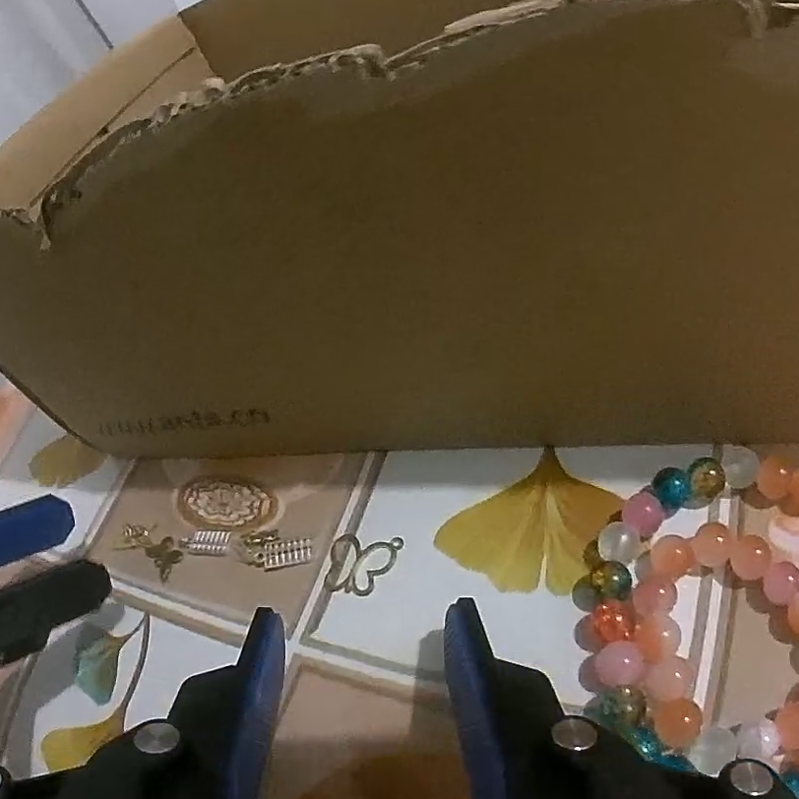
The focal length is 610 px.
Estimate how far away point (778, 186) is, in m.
0.071
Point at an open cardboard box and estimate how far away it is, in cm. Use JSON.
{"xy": [515, 250], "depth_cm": 9.9}
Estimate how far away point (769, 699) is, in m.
0.098
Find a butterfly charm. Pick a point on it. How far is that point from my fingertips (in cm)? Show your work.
Where the fingertips would meet: at (363, 643), depth ≈ 12.9 cm
Butterfly charm: at (364, 562), depth ≈ 15.5 cm
Ahead = object depth − fingertip depth = 15.5 − 12.9 = 2.6 cm
Right of the fingertips ≈ 0.0 cm
Down from the fingertips ≈ -1.4 cm
Total distance = √(ahead² + right² + down²) = √(2.6² + 0.0² + (-1.4)²) = 3.0 cm
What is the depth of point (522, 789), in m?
0.070
